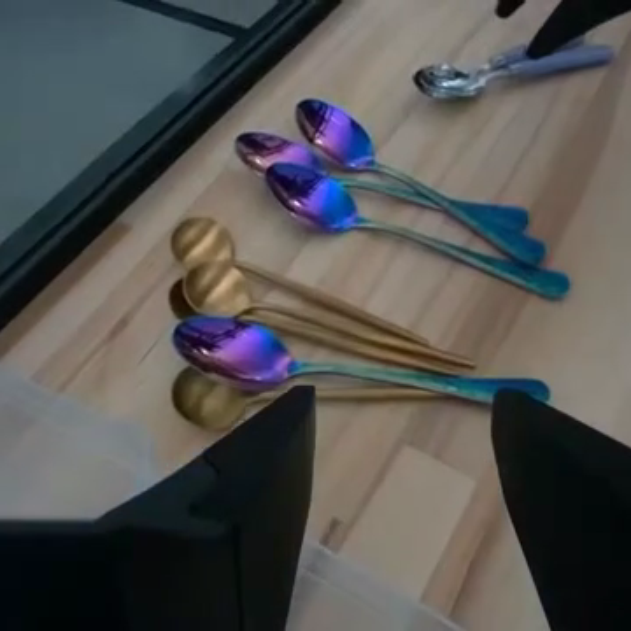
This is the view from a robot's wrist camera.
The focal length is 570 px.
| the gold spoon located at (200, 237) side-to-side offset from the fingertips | Left 113 mm |
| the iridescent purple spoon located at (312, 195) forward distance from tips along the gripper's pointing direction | 273 mm |
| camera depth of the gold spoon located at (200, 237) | 360 mm |
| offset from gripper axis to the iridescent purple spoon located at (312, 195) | Left 42 mm, up 7 mm |
